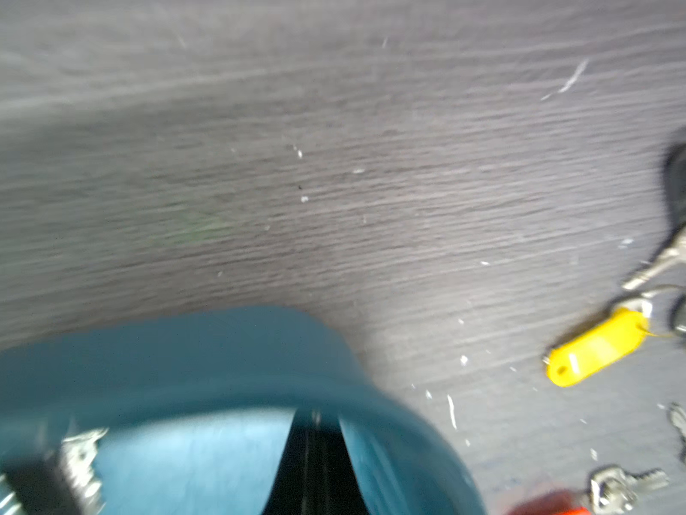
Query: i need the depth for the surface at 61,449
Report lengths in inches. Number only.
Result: 3.8
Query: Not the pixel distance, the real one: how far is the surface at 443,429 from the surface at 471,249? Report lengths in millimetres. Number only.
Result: 79
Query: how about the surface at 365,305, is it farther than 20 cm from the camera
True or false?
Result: false
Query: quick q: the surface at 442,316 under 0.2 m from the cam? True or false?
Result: true
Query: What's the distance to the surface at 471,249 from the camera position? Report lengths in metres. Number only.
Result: 0.119
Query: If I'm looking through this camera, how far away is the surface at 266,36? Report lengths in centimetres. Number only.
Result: 9.0
